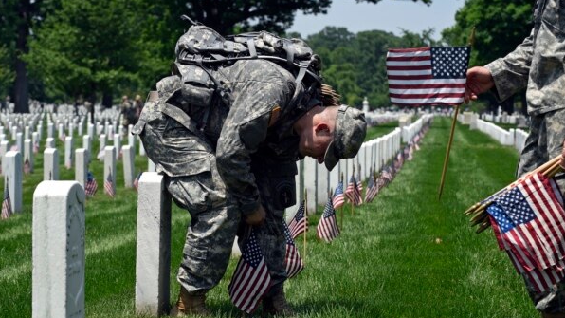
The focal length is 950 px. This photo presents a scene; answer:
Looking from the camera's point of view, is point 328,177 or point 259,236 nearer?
point 259,236

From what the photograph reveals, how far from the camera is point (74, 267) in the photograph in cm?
413

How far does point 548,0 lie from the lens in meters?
5.15

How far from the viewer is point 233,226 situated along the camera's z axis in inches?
228

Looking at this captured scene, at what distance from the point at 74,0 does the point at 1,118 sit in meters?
7.51

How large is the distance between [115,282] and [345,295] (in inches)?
79.4

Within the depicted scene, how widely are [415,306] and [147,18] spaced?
4369 centimetres

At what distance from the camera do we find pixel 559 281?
5.02m

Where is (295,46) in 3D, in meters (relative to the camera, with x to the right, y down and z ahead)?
(0.08, -0.71, 5.99)

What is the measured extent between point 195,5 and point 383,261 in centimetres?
3545

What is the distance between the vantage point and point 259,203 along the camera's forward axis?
19.0ft

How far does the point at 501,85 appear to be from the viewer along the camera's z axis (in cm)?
591

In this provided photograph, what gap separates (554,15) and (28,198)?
41.2ft

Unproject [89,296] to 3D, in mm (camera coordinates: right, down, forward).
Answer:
(-1440, 1026, 7057)

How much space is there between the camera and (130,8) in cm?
4786

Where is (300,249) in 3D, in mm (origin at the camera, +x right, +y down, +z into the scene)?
(183, 891, 9350)

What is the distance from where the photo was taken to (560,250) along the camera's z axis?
492 centimetres

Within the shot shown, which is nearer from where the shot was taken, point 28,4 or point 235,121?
point 235,121

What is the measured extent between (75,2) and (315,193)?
37.2 m

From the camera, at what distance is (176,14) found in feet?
141

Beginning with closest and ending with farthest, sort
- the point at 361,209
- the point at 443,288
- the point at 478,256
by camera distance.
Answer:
the point at 443,288
the point at 478,256
the point at 361,209

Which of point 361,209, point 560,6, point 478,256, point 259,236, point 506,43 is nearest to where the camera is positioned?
point 560,6

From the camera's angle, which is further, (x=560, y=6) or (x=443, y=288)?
(x=443, y=288)
